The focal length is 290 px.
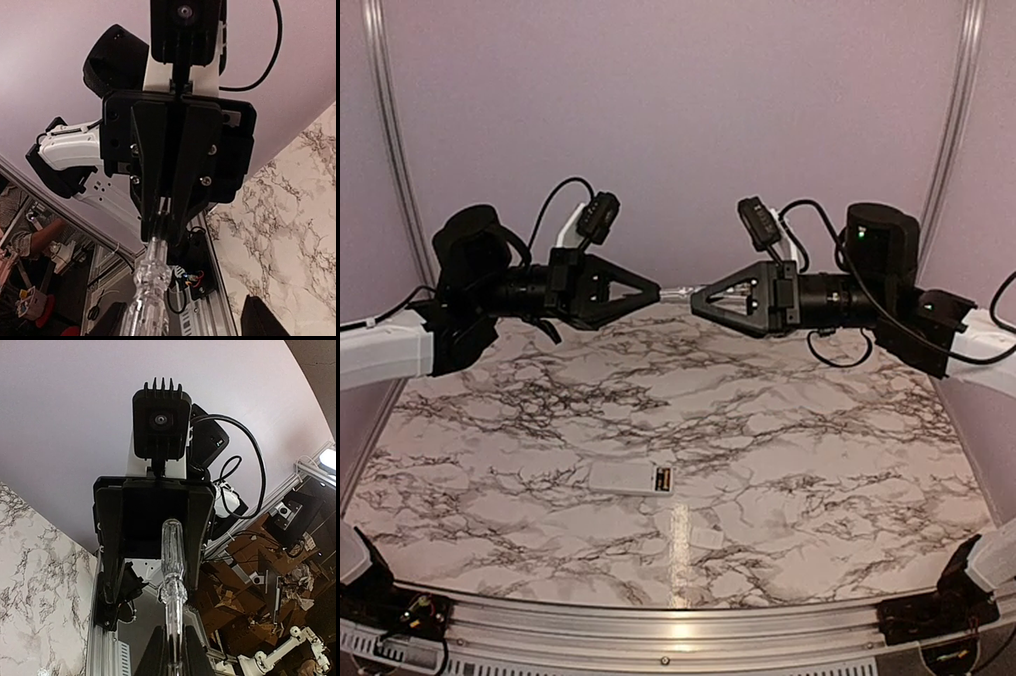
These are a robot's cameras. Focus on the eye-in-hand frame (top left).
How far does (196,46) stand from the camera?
14.4 centimetres

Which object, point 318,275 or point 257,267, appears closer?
point 318,275

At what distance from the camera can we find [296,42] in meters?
0.649

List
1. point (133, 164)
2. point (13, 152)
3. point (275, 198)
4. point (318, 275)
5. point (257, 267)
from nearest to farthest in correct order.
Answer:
1. point (133, 164)
2. point (318, 275)
3. point (257, 267)
4. point (275, 198)
5. point (13, 152)

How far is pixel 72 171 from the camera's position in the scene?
489 millimetres

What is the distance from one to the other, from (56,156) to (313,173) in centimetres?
51.1

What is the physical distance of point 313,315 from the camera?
0.366 metres

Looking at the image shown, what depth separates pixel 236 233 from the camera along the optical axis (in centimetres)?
63.7

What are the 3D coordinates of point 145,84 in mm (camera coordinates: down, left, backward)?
(-56, 16, -186)

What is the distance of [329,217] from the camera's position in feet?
1.526

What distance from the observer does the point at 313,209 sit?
50.4 centimetres

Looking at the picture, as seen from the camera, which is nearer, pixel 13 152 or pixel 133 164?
pixel 133 164

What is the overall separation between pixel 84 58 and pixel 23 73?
168mm

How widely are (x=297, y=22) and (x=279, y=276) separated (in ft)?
2.015

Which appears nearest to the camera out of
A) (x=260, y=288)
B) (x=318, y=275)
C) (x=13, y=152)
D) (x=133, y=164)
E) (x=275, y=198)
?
(x=133, y=164)

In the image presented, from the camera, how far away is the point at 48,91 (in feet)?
2.174

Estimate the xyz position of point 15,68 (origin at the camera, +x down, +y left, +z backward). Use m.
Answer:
(-0.252, 0.387, -0.627)

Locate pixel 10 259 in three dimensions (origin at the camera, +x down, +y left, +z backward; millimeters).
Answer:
(1196, 2090, -3252)

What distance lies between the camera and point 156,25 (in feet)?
0.458

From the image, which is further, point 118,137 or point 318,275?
point 318,275

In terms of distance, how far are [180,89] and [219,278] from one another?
50.9 cm

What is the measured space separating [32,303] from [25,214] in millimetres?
1532

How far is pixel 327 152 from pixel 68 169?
1.758 feet
